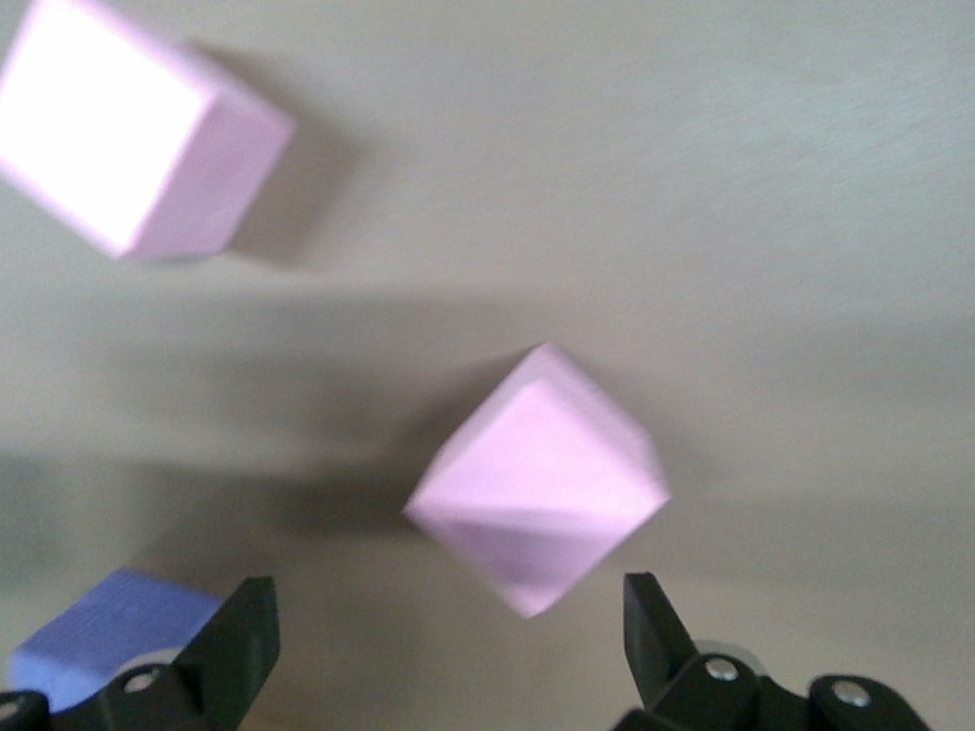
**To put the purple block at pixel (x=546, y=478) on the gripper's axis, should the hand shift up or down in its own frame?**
up

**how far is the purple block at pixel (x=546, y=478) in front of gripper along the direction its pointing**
approximately 1.0 in

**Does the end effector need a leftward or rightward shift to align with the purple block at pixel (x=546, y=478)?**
right

